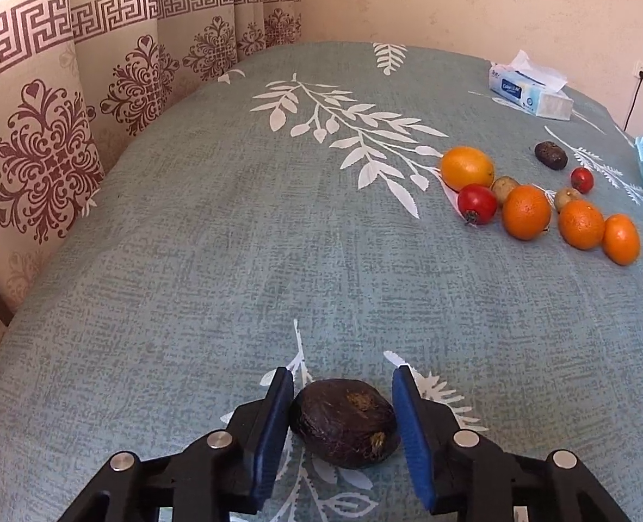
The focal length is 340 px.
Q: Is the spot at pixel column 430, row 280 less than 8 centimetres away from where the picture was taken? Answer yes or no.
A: no
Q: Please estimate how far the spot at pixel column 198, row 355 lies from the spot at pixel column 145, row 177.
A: 162 millimetres
